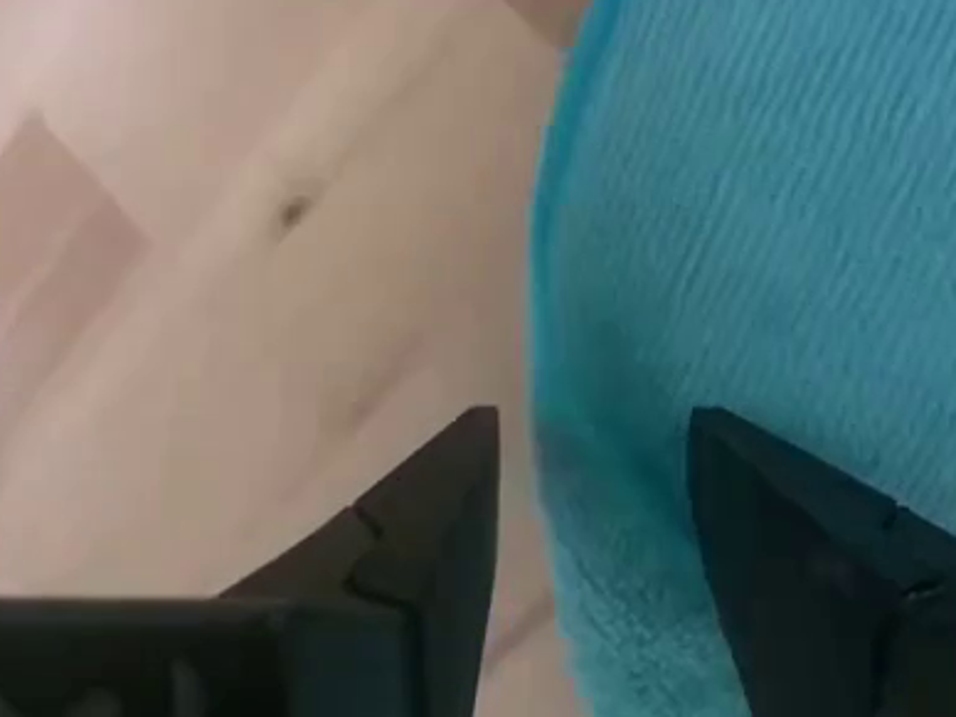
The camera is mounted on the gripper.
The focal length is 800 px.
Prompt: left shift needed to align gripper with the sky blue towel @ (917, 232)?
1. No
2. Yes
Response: 1.

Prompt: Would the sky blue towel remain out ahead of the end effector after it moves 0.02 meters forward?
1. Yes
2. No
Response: 2.

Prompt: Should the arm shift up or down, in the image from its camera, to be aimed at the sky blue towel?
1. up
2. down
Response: 1.

